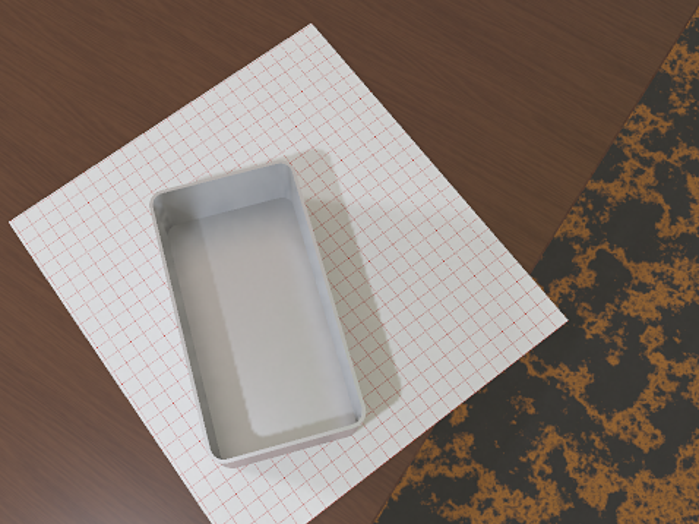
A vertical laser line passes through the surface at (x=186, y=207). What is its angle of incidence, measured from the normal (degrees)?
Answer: 90
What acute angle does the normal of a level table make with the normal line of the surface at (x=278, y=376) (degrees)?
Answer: 0
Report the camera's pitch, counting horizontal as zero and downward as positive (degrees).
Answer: 72
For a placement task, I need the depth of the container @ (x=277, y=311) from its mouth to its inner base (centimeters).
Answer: 7.1
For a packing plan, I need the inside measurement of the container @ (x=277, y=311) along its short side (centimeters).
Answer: 11.0
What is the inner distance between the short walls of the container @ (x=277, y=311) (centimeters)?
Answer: 20.7
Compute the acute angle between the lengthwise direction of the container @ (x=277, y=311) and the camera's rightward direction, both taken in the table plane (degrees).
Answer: 74
